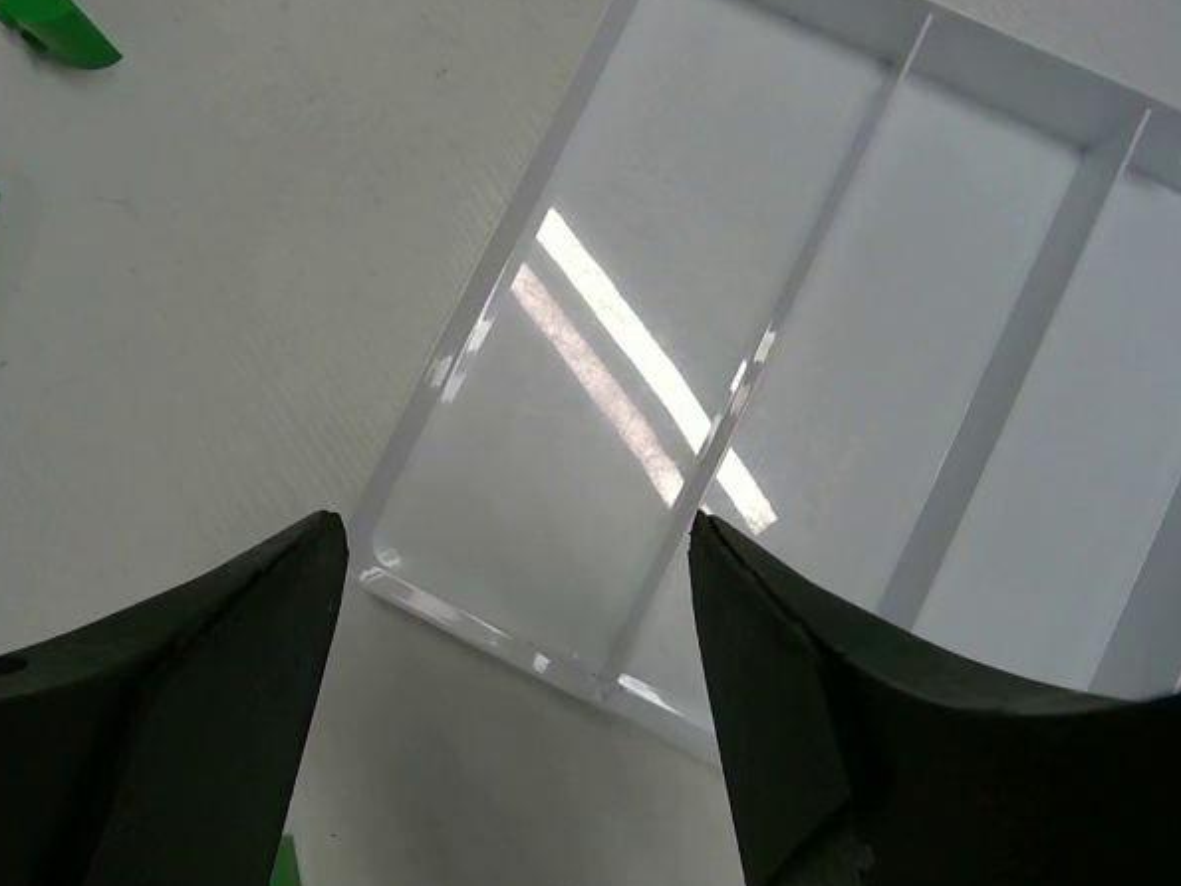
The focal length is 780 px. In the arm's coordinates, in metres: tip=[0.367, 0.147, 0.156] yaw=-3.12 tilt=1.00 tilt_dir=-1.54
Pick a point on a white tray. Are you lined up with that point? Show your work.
White tray: pixel (509, 624)
Where the gripper would land, going straight down: (537, 535)
Gap right in the image ≈ -0.010 m
Gap up in the image ≈ -0.033 m
Image right, in the arm's axes = (cos(yaw), sin(yaw)) = (cos(-3.12), sin(-3.12)) = (-1.000, -0.022)
Image up, in the arm's axes = (-sin(yaw), cos(yaw)) = (0.022, -1.000)
Move = gap right × image right + gap up × image up = -0.010 × (-1.000, -0.022) + (-0.033) × (0.022, -1.000) = (0.009, 0.033) m
Target = tip + move = (0.367, 0.147) + (0.009, 0.033) = (0.376, 0.180) m
Length of the move = √(0.009² + 0.033²) = 0.034 m
Lined up (within 0.02 m)? 0.034 ≥ 0.02, so no
